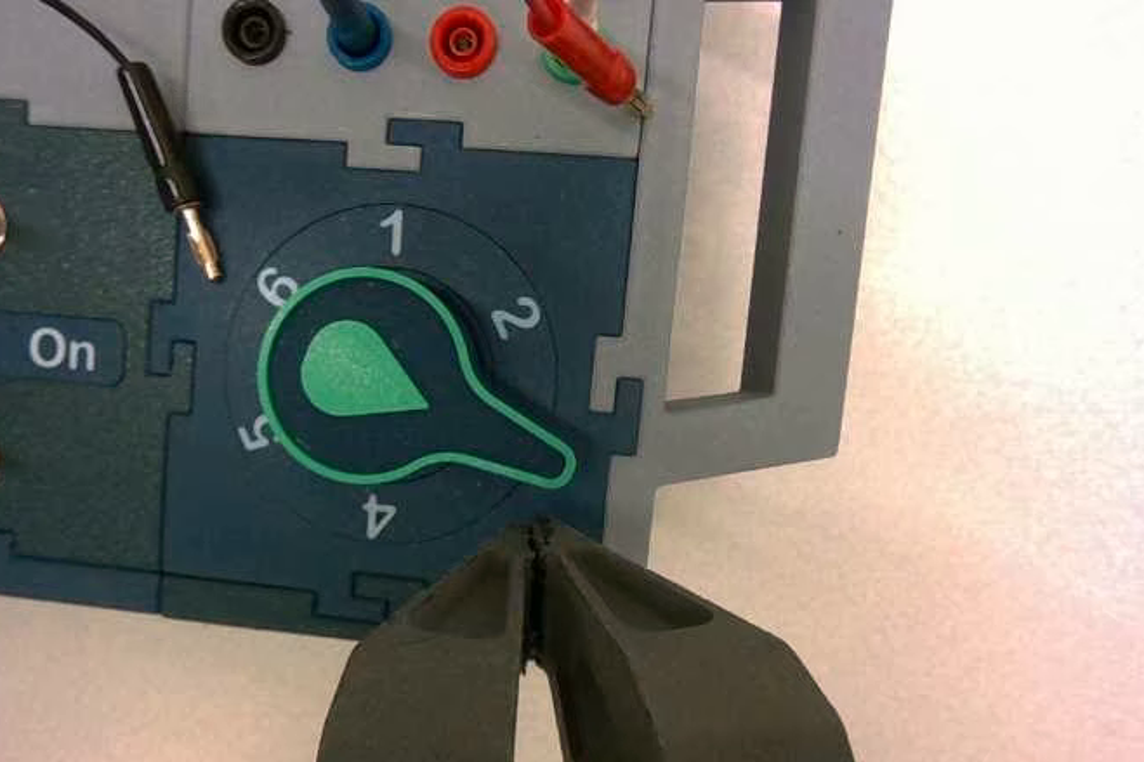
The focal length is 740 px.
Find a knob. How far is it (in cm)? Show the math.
Pixel: (400, 391)
Edge pixels: (416, 472), (421, 282)
Span in pixels = sqrt((421 - 416)^2 + (472 - 282)^2) = 190 px
Real span ≈ 3.6 cm
Distance = focal length * real span / span in pixels = 740 * 3.6 / 190 = 14.0 cm
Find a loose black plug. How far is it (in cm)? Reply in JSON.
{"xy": [181, 209], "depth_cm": 15.7}
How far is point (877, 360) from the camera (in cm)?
23.6
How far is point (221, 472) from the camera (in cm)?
16.7
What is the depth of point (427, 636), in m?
0.09
